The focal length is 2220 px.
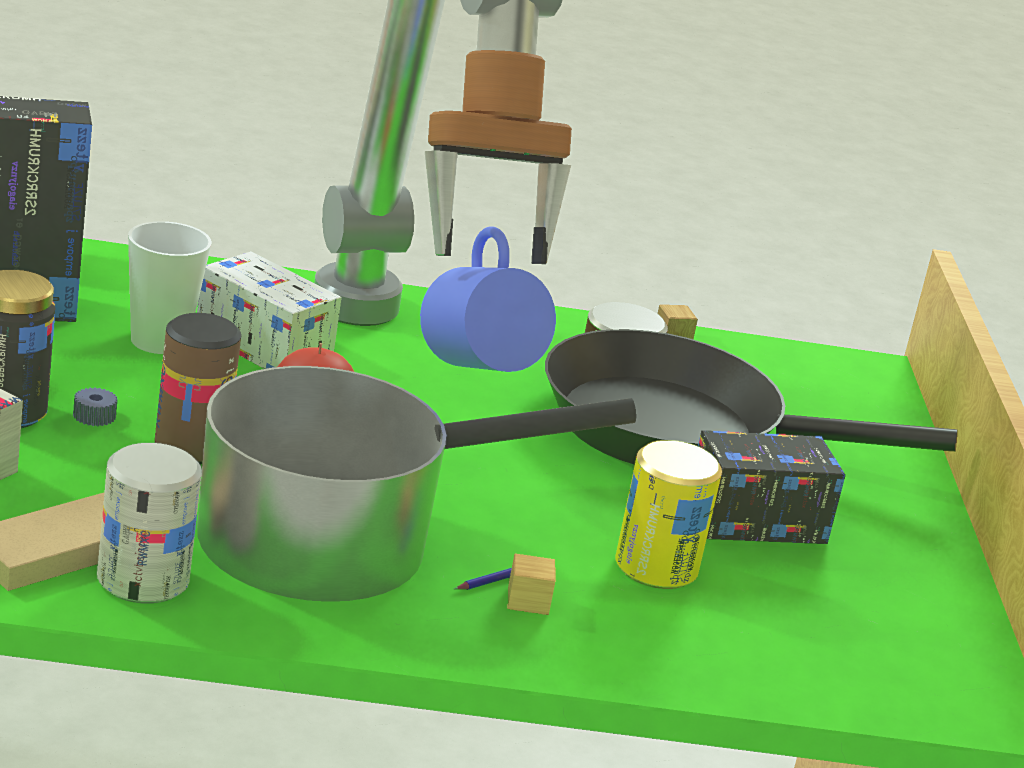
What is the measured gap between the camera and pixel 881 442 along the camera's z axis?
213.6 centimetres

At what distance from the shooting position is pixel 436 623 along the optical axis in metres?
1.814

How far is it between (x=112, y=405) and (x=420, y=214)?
2.419 metres

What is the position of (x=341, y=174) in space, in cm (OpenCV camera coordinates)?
(-34.7, -42.6, 452.3)

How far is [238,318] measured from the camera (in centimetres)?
217.3

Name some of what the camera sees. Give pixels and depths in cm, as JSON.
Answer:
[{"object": "cup", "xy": [163, 278], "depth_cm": 211.6}, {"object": "box", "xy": [773, 487], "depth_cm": 199.7}]

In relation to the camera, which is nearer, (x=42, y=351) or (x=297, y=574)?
(x=297, y=574)

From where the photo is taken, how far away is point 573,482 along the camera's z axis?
2.066 m

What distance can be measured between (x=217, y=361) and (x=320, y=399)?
0.313 ft

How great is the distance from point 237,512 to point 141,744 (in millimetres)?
1025

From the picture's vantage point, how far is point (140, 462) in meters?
1.749

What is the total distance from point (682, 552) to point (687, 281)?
8.026ft

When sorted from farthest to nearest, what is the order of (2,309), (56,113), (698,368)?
(698,368), (56,113), (2,309)

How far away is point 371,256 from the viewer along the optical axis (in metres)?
2.275

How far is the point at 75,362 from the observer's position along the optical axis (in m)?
2.118

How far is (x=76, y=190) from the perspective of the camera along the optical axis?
212.9 centimetres

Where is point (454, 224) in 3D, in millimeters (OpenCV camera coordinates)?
(-113, -315, 4383)
